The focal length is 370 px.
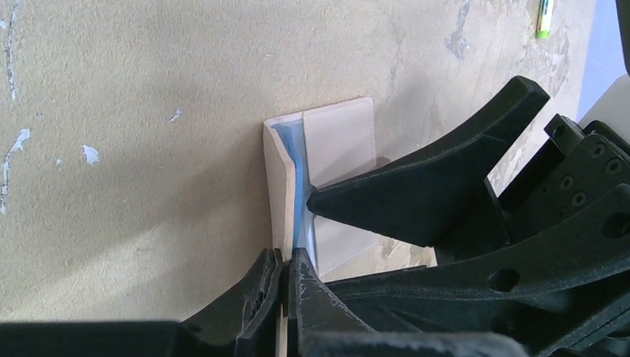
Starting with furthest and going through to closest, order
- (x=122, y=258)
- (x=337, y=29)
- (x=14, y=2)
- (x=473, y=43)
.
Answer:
1. (x=473, y=43)
2. (x=337, y=29)
3. (x=122, y=258)
4. (x=14, y=2)

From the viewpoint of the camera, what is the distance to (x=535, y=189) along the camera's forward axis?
175 mm

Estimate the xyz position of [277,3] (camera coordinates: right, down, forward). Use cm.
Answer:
(-1.8, -8.4, 18.2)

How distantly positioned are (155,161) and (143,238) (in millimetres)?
34

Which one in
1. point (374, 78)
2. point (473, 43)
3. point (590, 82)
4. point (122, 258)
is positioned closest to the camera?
point (122, 258)

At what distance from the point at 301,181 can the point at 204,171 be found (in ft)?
0.192

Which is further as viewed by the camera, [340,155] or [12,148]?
[340,155]

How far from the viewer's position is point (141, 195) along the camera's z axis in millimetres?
156

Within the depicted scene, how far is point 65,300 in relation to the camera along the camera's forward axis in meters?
0.143

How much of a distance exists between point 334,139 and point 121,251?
0.129m

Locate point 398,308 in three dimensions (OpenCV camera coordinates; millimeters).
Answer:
(30, 47, 134)

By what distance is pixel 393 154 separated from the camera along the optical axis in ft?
0.887

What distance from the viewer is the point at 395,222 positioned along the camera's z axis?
0.673 feet

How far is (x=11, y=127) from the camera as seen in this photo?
4.82 inches

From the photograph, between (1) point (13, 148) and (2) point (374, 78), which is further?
(2) point (374, 78)

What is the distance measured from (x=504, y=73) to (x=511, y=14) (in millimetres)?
52

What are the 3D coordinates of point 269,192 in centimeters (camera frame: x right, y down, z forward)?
(-2.4, 0.7, 19.6)

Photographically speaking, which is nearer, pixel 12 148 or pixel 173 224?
pixel 12 148

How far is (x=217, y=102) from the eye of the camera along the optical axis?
17.1 centimetres

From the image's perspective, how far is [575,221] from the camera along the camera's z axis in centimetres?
11.2

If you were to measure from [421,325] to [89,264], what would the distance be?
133mm

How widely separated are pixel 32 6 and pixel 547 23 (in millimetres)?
439

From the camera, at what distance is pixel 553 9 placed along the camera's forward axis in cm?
41.2
